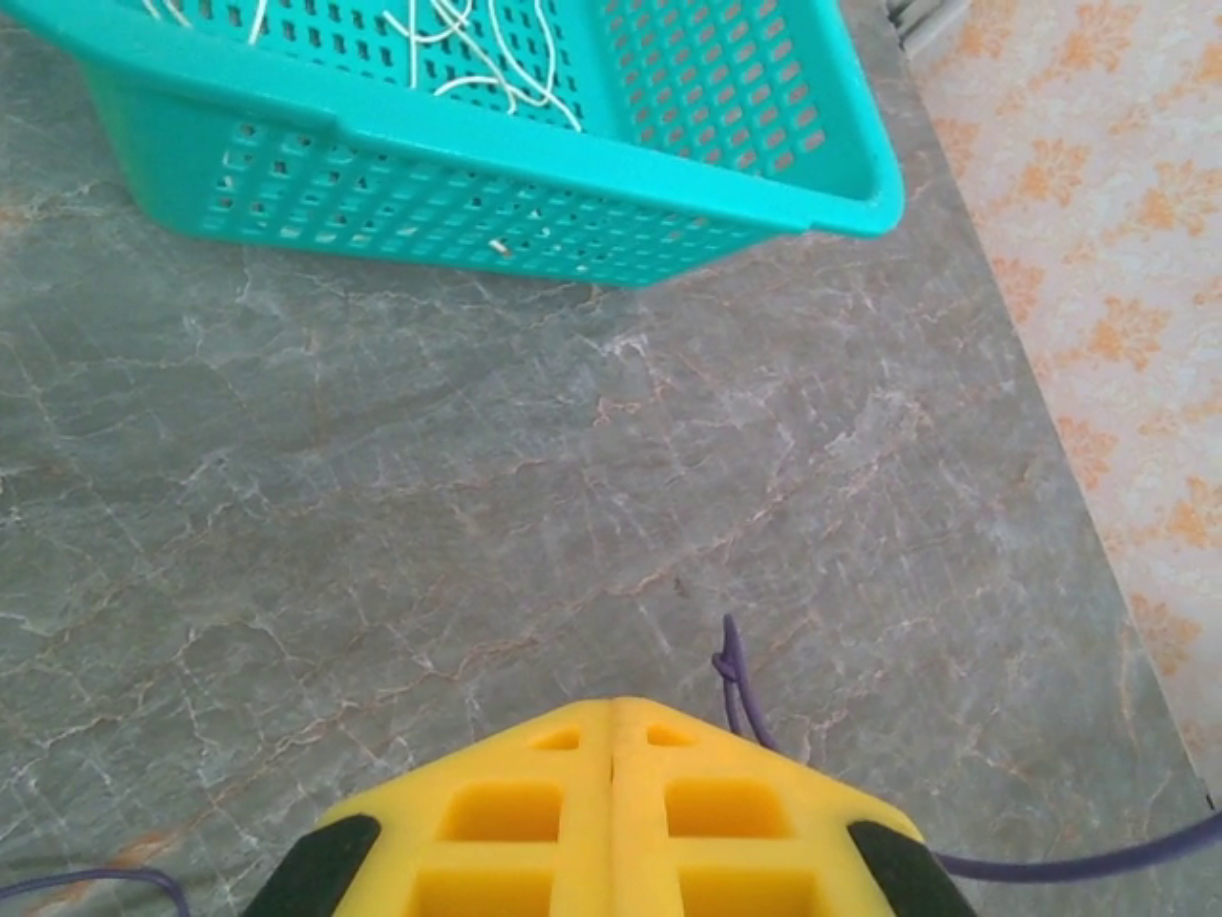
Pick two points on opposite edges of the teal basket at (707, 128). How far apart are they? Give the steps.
Physical size ≈ 23.9 cm
Edge pixels: (113, 143), (888, 143)
Apparent size = 888 - 113 = 775 px
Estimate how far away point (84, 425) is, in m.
0.196
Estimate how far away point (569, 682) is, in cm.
24.6
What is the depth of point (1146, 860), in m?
0.381
